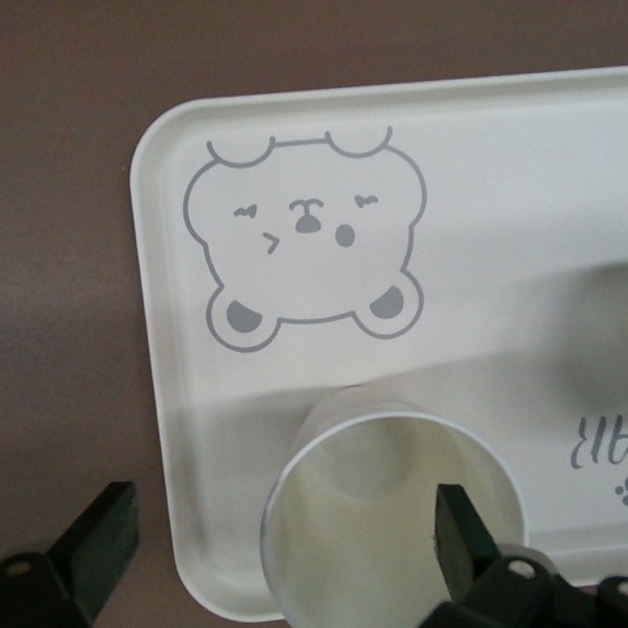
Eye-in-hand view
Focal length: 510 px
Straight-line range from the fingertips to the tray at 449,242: 0.130 metres.
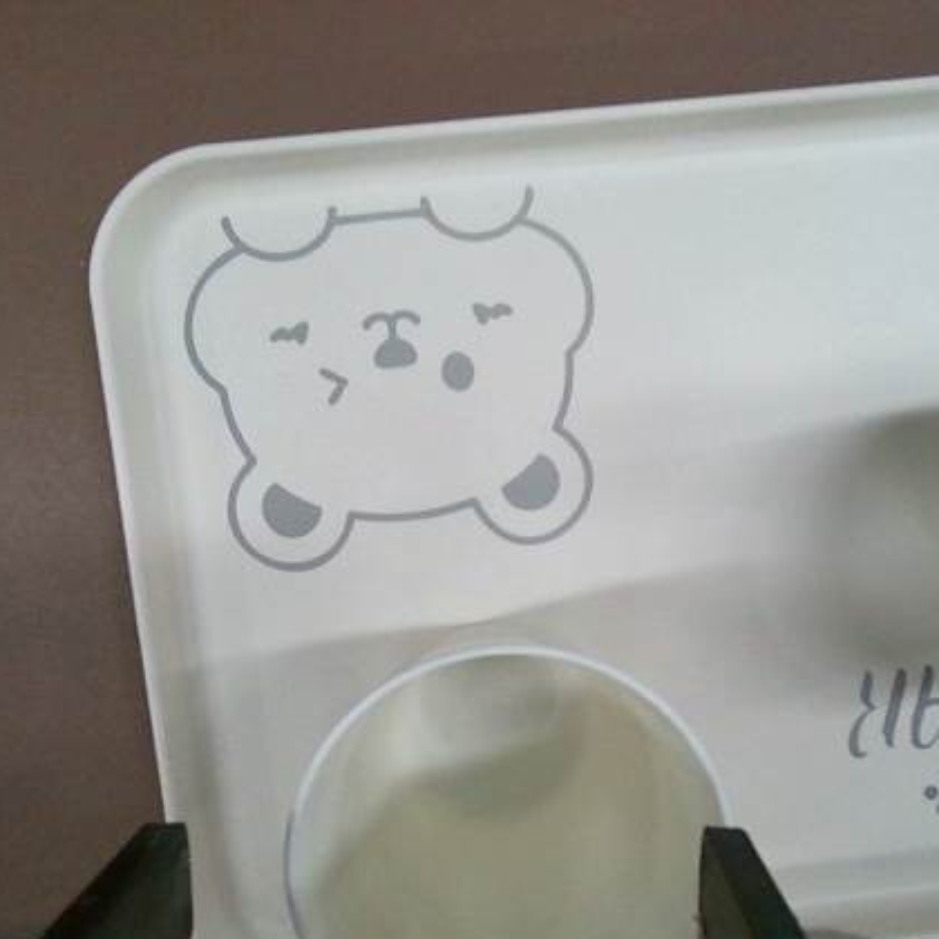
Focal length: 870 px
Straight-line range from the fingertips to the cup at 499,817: 0.061 metres.
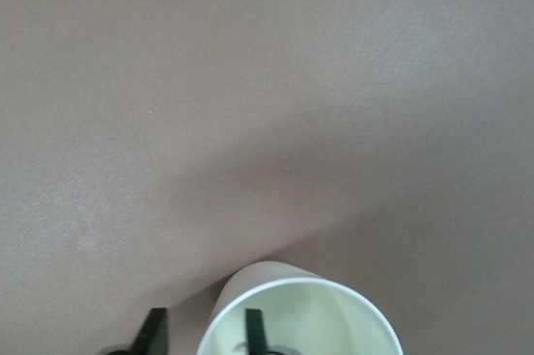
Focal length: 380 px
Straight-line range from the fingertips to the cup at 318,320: 0.071 metres.
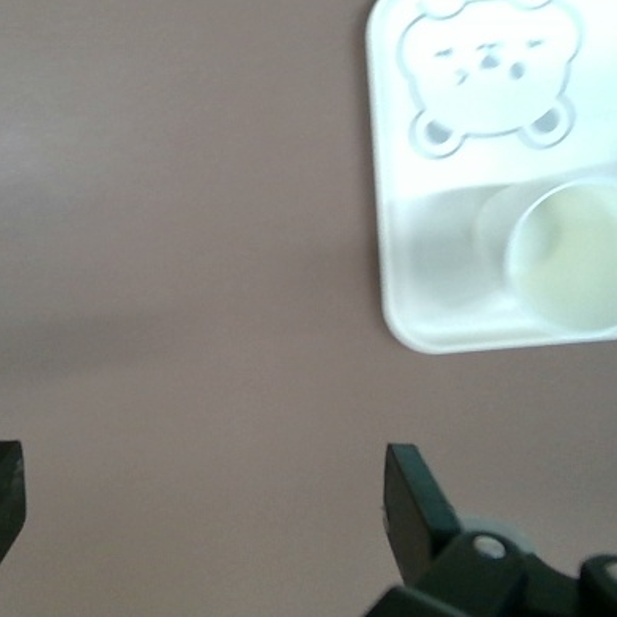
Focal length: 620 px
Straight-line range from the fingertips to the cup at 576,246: 0.300 metres.
